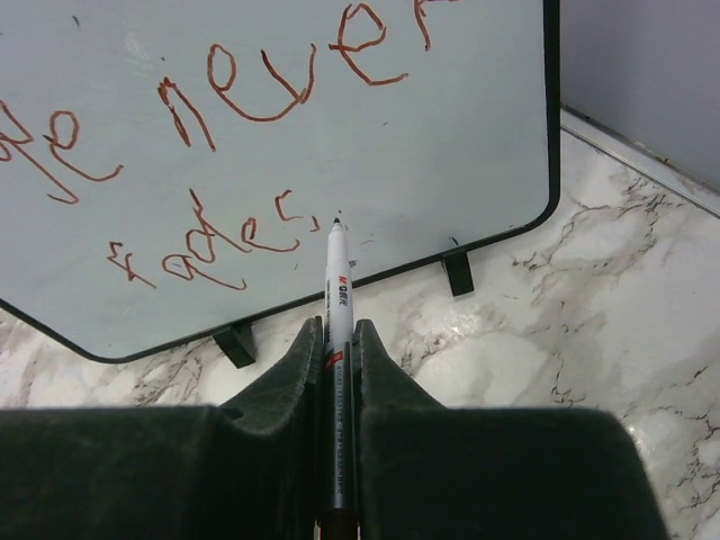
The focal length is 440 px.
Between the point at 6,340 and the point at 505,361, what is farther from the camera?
the point at 6,340

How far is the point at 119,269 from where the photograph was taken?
0.743 ft

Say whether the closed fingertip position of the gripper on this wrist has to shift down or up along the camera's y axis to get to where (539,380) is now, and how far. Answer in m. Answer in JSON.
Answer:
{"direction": "down", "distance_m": 0.039}

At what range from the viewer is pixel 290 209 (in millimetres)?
211

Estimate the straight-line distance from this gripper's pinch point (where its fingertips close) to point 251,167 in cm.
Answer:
8.9

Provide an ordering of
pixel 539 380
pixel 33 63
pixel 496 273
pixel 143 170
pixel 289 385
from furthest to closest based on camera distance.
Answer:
pixel 496 273 > pixel 539 380 > pixel 143 170 > pixel 33 63 > pixel 289 385

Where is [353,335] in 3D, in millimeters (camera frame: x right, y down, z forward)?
(-3, 19, 135)

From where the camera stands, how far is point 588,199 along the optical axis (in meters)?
0.26

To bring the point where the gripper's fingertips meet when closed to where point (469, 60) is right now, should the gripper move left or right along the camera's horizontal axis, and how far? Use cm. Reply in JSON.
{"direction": "right", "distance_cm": 4.7}

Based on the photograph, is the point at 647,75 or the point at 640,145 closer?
the point at 647,75

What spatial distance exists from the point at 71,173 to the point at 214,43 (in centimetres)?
8.3

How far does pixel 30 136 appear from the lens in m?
0.16

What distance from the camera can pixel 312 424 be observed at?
8.7cm

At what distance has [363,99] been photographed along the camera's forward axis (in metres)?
0.17

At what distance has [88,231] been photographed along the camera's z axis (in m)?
0.20

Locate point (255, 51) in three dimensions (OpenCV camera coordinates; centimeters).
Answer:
(-3.8, -7.9, 15.5)

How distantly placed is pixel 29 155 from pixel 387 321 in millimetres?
192

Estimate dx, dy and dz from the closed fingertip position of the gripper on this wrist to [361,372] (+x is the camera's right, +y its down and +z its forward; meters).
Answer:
(0.005, 0.003, -0.050)

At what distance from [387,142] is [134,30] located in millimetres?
101

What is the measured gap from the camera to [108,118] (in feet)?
0.54

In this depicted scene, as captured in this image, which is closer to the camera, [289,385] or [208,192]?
[289,385]

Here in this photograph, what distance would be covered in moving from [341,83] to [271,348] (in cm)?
17.5

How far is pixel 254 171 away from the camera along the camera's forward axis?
0.19m

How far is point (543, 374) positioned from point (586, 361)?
0.02 m

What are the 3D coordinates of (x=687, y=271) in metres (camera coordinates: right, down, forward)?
(0.176, -0.001, 0.237)

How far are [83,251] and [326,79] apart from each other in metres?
0.15

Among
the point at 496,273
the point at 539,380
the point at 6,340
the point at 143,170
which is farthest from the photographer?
the point at 6,340
